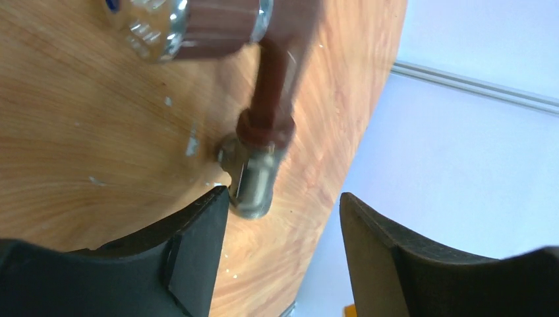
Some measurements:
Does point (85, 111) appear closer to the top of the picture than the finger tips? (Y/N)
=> Y
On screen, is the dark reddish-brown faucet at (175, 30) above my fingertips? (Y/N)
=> Y
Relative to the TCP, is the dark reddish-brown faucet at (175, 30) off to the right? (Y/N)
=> N
